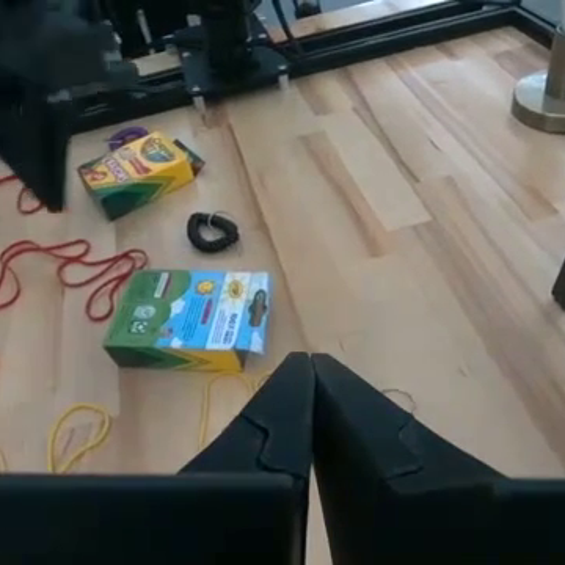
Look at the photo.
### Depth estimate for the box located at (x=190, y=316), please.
36.1 cm.

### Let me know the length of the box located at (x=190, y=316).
11.2 cm.

